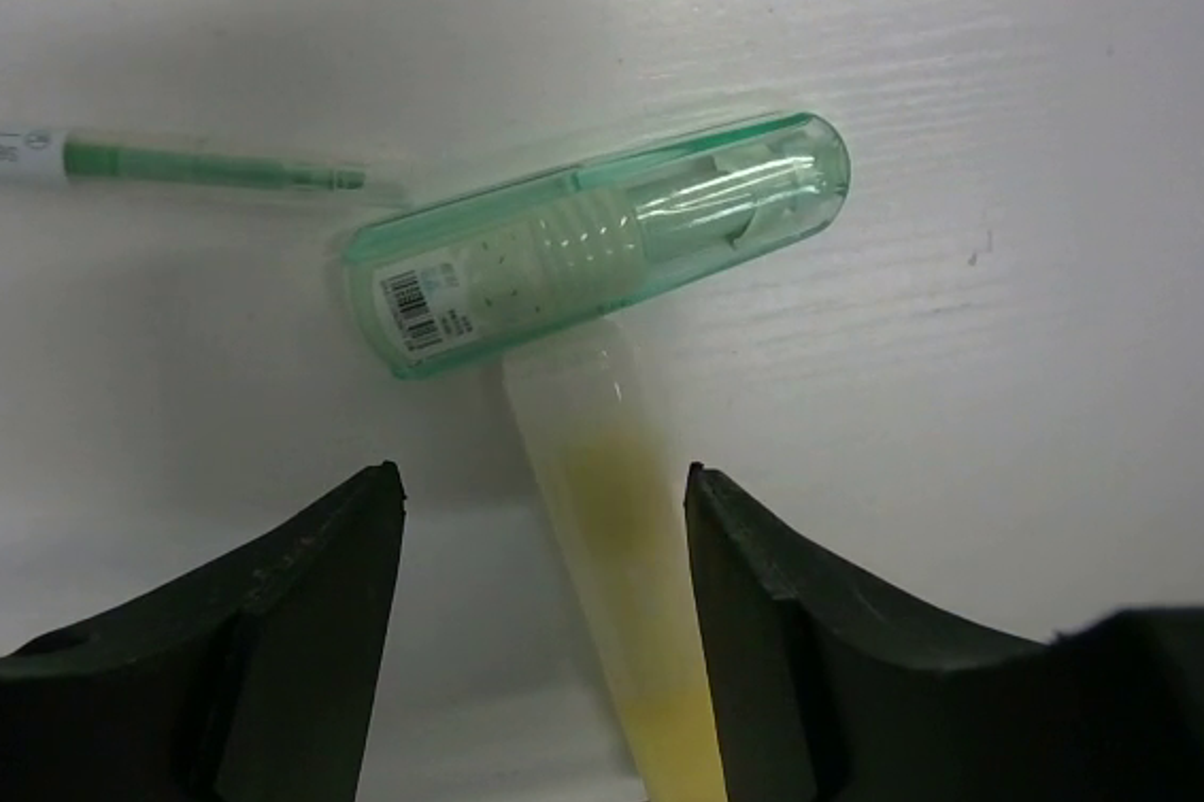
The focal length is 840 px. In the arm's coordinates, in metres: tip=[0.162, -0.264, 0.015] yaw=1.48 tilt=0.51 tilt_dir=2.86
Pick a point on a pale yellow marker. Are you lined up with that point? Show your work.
Pale yellow marker: pixel (577, 392)
Spot straight below the gripper: (536, 458)
Gap right in the image ≈ 0.008 m
Gap up in the image ≈ 0.014 m
Image right, in the arm's axes = (cos(yaw), sin(yaw)) = (cos(1.48), sin(1.48)) = (0.091, 0.996)
Image up, in the arm's axes = (-sin(yaw), cos(yaw)) = (-0.996, 0.091)
Move = gap right · image right + gap up · image up = 0.008 · (0.091, 0.996) + 0.014 · (-0.996, 0.091) = (-0.013, 0.009) m
New position = tip + move = (0.162, -0.264) + (-0.013, 0.009) = (0.149, -0.255) m
Length of the move = √((-0.013)² + 0.009²) = 0.016 m
Lined up (within 0.02 m)? 0.016 < 0.02, so yes
